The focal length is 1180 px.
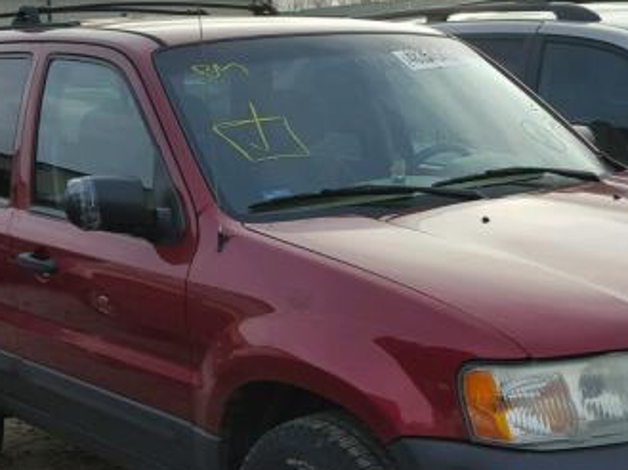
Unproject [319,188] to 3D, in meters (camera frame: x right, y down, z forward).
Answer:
(0.02, -0.13, 3.44)

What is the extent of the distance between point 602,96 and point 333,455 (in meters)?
3.50

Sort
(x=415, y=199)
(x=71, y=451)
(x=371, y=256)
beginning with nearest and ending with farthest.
(x=371, y=256)
(x=415, y=199)
(x=71, y=451)

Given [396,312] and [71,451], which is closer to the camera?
[396,312]

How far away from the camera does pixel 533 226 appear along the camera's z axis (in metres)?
3.16

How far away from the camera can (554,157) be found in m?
3.96

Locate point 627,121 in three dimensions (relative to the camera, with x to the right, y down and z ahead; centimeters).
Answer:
(150, -54, 559)

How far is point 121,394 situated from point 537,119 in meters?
1.75

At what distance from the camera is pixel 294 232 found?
313 centimetres

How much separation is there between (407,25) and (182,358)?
1709 millimetres

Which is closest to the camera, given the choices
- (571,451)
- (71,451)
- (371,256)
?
(571,451)

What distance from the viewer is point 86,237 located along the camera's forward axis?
12.2 feet

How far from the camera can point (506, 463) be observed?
95.2 inches

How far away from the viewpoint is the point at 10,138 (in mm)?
4302

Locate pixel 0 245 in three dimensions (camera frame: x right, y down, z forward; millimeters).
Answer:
(-1080, 39, 4179)

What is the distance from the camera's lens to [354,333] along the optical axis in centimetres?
271

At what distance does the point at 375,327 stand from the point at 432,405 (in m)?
0.24

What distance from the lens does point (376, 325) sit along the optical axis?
267 centimetres

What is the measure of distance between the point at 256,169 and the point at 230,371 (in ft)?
2.13

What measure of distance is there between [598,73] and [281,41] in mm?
2398

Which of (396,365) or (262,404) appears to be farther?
(262,404)

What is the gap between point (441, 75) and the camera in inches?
161

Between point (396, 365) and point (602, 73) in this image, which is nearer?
point (396, 365)
